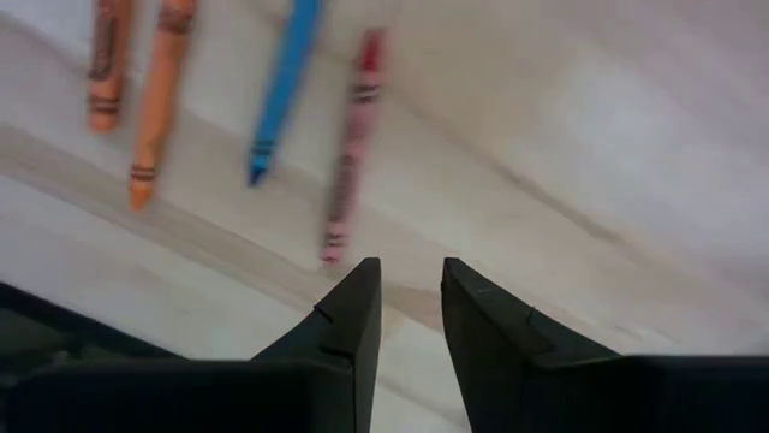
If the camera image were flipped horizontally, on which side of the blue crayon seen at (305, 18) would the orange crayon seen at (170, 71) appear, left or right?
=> right
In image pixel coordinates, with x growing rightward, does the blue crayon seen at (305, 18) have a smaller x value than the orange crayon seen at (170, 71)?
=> no
